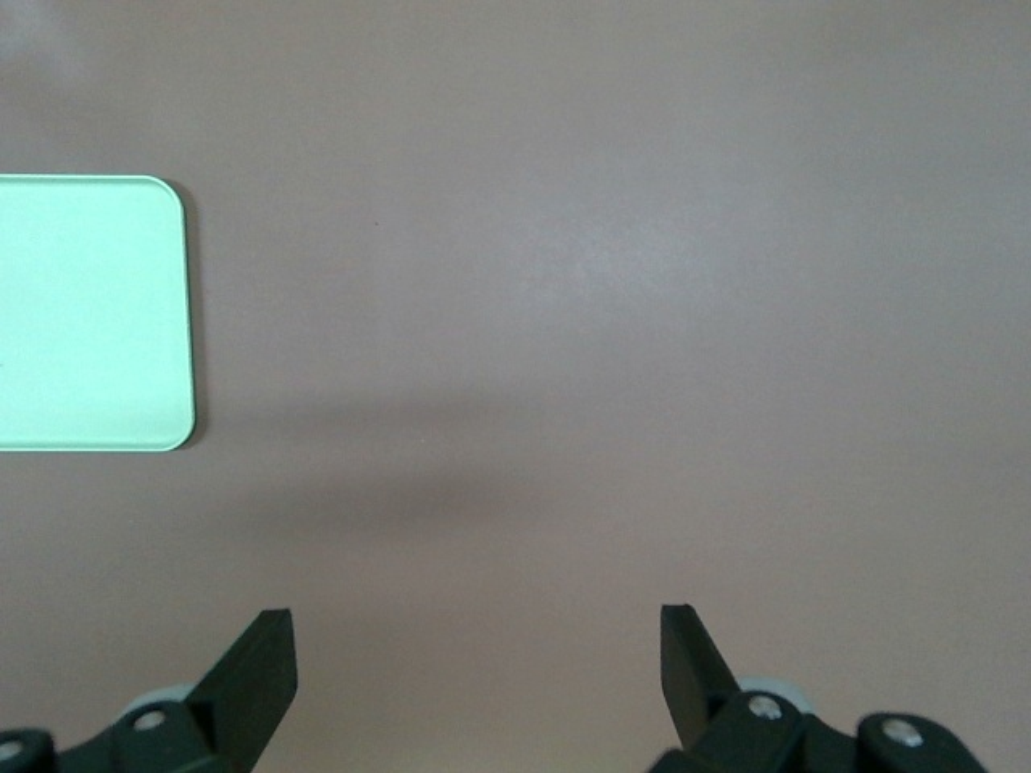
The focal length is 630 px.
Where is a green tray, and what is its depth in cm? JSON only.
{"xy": [94, 290], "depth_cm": 60.2}
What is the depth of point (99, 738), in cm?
10.4
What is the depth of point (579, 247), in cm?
60.1
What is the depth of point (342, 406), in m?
0.619
